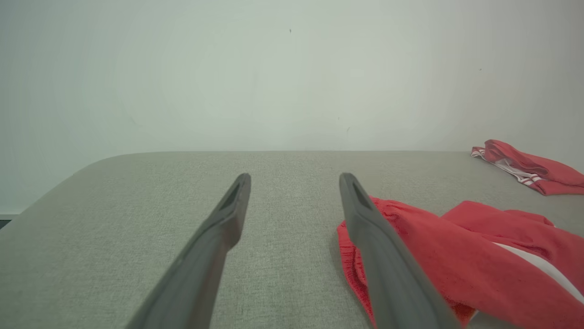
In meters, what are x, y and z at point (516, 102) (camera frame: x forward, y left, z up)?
(0.696, -0.744, 0.237)

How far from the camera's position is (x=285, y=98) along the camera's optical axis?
0.598m

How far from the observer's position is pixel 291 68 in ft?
1.859

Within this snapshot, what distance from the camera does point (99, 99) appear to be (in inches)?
21.08

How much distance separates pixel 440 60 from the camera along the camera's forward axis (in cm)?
60.5

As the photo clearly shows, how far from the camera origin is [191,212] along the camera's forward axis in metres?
0.281

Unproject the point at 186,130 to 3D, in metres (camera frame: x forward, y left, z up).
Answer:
(0.601, 0.293, 0.118)

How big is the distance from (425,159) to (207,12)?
0.591 m

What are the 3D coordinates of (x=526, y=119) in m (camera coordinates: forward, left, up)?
(0.731, -0.816, 0.188)

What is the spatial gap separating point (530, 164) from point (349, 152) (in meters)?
0.355

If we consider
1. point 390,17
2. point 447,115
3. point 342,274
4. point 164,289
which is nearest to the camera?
point 164,289

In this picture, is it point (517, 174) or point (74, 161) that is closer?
point (517, 174)

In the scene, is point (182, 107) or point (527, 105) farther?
point (527, 105)

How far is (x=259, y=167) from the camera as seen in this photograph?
0.391 metres

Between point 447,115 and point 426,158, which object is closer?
point 426,158

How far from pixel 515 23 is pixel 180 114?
3.192 ft

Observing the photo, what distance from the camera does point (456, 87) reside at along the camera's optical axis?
2.123 ft

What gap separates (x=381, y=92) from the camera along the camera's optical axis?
625mm

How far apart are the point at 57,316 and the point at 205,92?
0.516 meters

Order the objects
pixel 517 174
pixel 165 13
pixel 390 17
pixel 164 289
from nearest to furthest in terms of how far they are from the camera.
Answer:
pixel 164 289 → pixel 517 174 → pixel 165 13 → pixel 390 17

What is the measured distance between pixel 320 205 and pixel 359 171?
0.447ft

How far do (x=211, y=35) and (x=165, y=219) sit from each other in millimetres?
455

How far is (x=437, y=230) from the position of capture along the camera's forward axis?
0.620 ft
